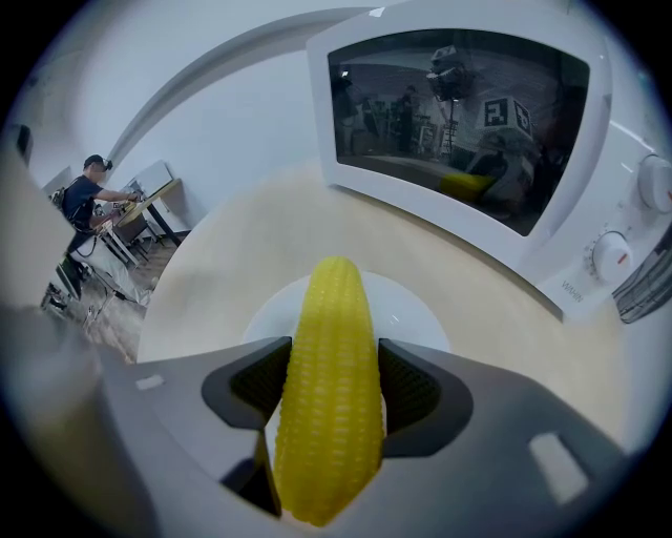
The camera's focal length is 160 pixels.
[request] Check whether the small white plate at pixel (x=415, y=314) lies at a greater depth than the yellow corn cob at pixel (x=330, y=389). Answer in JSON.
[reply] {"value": true}
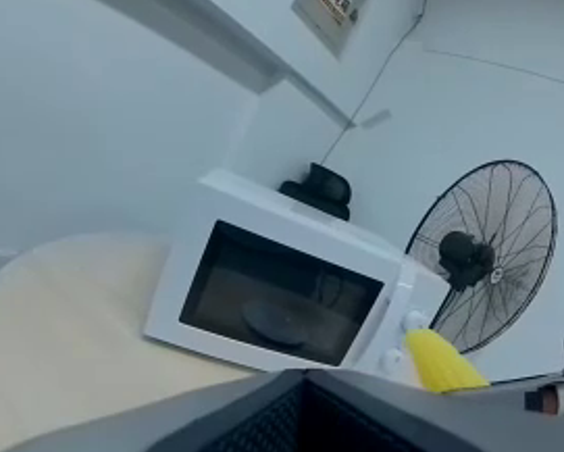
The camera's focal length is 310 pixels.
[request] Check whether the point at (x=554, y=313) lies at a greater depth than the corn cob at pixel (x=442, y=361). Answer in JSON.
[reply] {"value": true}
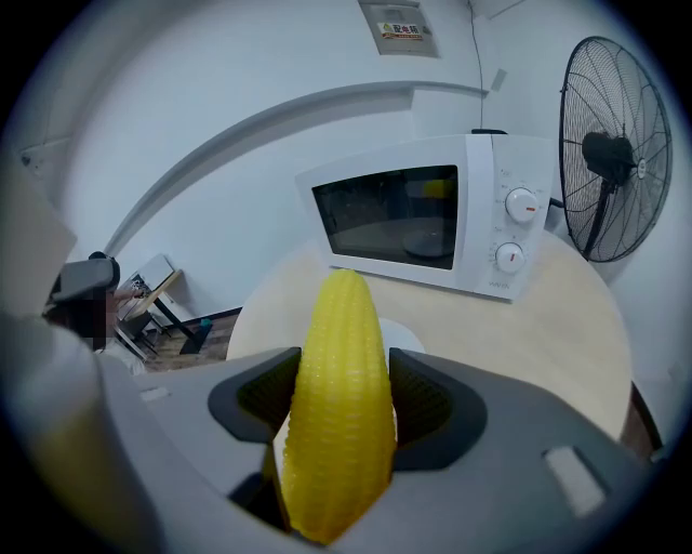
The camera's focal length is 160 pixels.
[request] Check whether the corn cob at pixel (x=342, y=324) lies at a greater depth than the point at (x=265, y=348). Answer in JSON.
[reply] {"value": false}
